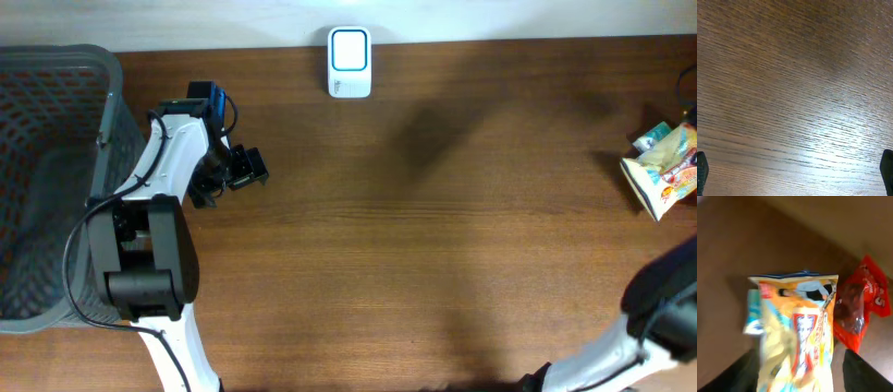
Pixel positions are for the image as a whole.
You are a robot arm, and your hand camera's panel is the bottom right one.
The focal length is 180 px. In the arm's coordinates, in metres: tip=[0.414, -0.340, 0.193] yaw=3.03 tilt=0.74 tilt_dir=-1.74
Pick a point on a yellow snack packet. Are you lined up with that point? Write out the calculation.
Yellow snack packet: pixel (796, 331)
Going straight down, the gripper lands at: (794, 353)
Gap right in the picture: about 0.001 m
Gap up in the picture: about 0.026 m
Picture right, in the arm's axes = (cos(yaw), sin(yaw)) = (cos(3.03), sin(3.03)) = (-0.994, 0.111)
Picture up, in the arm's axes = (-sin(yaw), cos(yaw)) = (-0.111, -0.994)
Move = gap right * picture right + gap up * picture up = 0.001 * (-0.994, 0.111) + 0.026 * (-0.111, -0.994) = (-0.004, -0.026) m
Target = tip + move = (0.414, -0.340) + (-0.004, -0.026) = (0.410, -0.366) m
Distance to move = sqrt((-0.004)^2 + (-0.026)^2) = 0.026 m
Lined up (within 0.02 m)? 0.026 >= 0.02, so no
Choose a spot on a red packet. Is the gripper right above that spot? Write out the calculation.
Red packet: pixel (861, 305)
Going straight down, the gripper lands at: (794, 353)
Gap right in the picture: about 0.106 m
Gap up in the picture: about 0.073 m
Picture right, in the arm's axes = (cos(yaw), sin(yaw)) = (cos(3.03), sin(3.03)) = (-0.994, 0.111)
Picture up, in the arm's axes = (-sin(yaw), cos(yaw)) = (-0.111, -0.994)
Move = gap right * picture right + gap up * picture up = 0.106 * (-0.994, 0.111) + 0.073 * (-0.111, -0.994) = (-0.113, -0.061) m
Target = tip + move = (0.414, -0.340) + (-0.113, -0.061) = (0.301, -0.401) m
Distance to move = sqrt((-0.113)^2 + (-0.061)^2) = 0.128 m
Lined up (within 0.02 m)? 0.128 >= 0.02, so no
